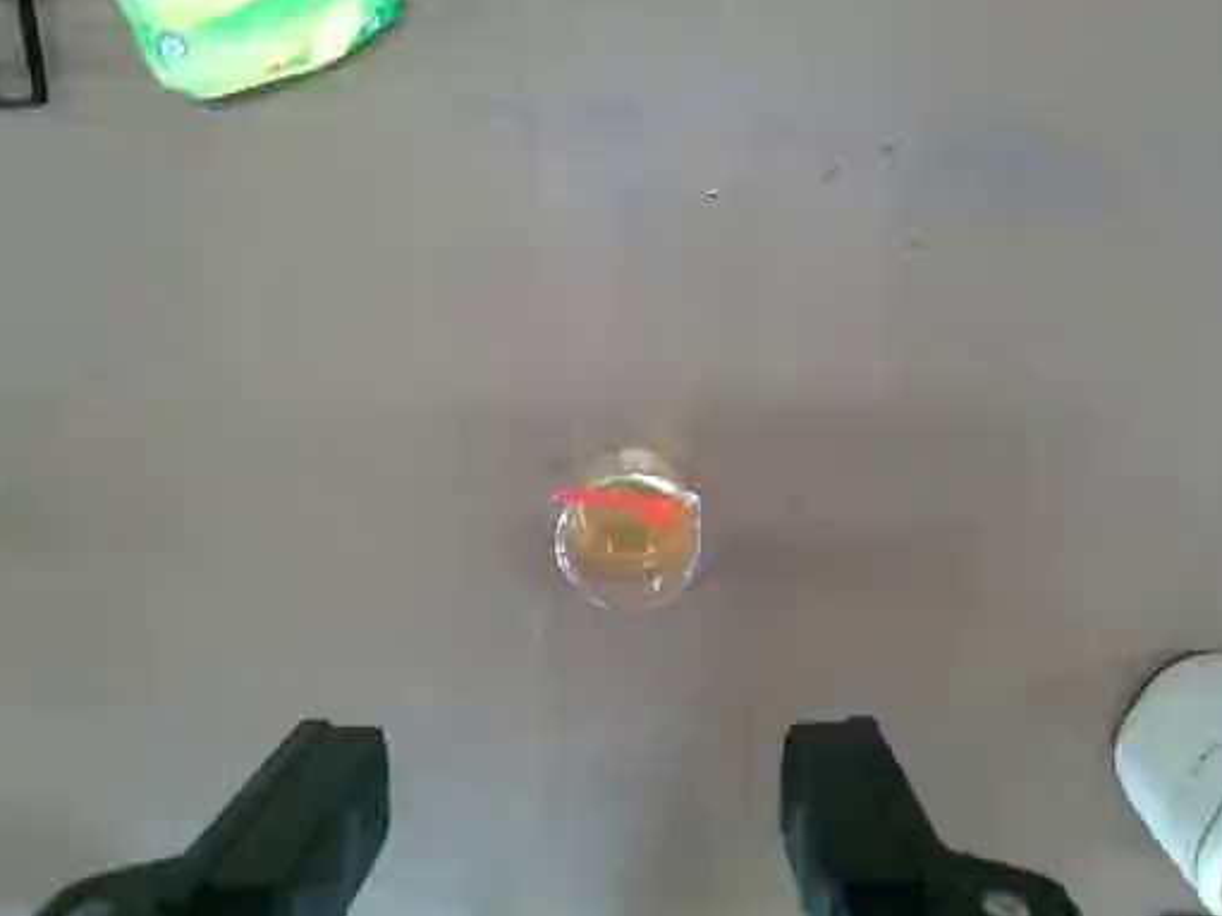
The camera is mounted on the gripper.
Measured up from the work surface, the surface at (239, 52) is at 4 cm.
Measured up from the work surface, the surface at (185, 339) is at 0 cm.
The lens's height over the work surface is 57 cm.
